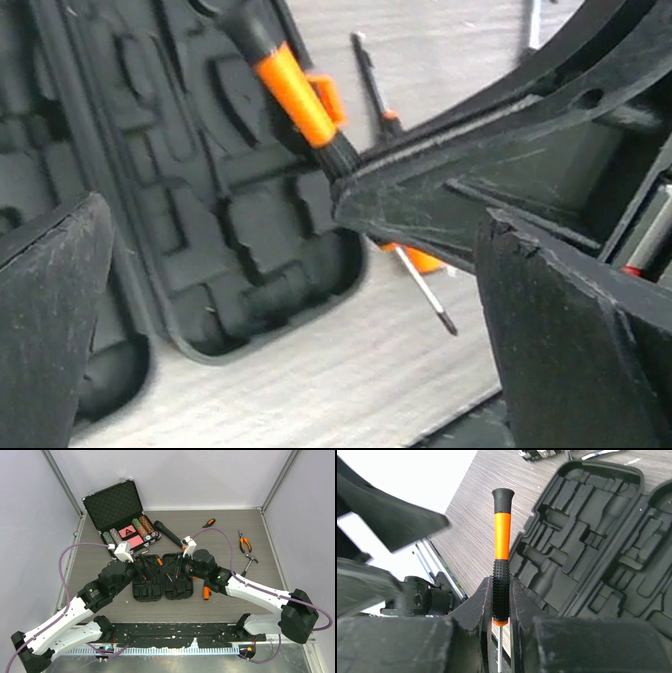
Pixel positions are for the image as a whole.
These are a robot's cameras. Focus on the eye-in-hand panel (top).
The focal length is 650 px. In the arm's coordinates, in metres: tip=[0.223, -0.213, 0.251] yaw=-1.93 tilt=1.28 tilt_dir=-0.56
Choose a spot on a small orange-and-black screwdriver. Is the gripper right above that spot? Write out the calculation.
Small orange-and-black screwdriver: at (291, 91)
Where the gripper would land: (43, 312)
Error right in the picture ≈ 0.015 m
Error up in the picture ≈ 0.045 m
Picture right, in the arm's axes = (cos(yaw), sin(yaw)) = (cos(-1.93), sin(-1.93)) = (-0.352, -0.936)
Picture up, in the arm's axes = (-sin(yaw), cos(yaw)) = (0.936, -0.352)
Move = error right × picture right + error up × picture up = 0.015 × (-0.352, -0.936) + 0.045 × (0.936, -0.352) = (0.037, -0.030) m
Goal = tip + move = (0.223, -0.213) + (0.037, -0.030) = (0.260, -0.243) m
Length of the move = √(0.037² + (-0.030)²) = 0.048 m
Lined up (within 0.02 m)? 0.048 ≥ 0.02, so no
